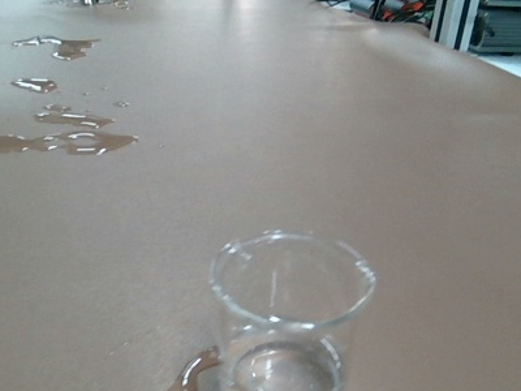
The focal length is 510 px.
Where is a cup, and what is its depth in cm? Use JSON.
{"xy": [293, 292], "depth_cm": 24.4}
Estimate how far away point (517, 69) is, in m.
0.677
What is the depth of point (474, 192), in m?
0.343
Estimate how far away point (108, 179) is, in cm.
34.0
